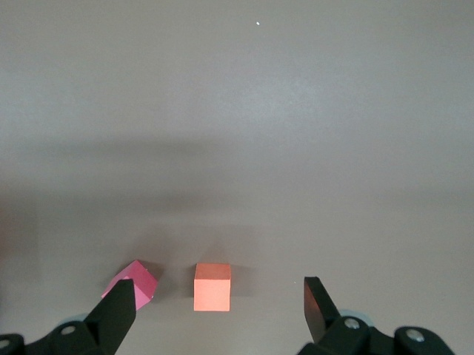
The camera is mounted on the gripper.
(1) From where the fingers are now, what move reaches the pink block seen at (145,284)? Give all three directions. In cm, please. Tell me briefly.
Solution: 15 cm left, 16 cm down and 32 cm forward, relative to the hand.
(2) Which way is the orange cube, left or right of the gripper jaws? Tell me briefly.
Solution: Confirmed: left.
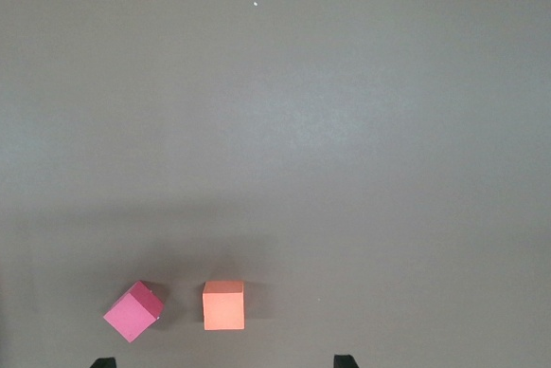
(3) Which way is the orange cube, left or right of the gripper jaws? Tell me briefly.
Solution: Confirmed: left.
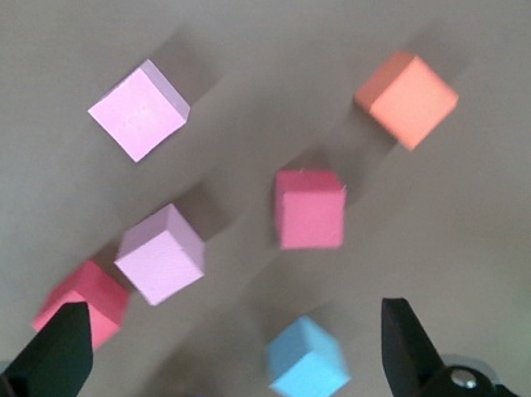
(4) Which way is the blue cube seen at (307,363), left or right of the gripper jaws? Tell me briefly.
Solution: Confirmed: right.
